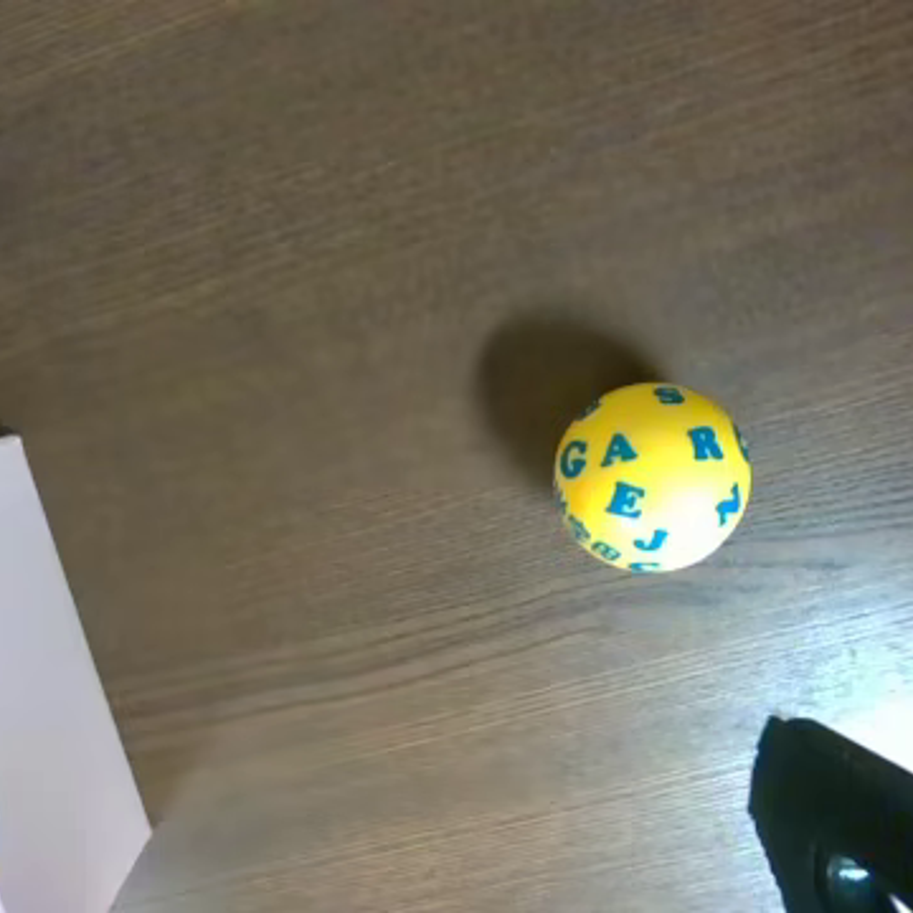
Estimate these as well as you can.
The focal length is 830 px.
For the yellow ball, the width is 6.2 cm.
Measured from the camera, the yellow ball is 26.3 cm away.
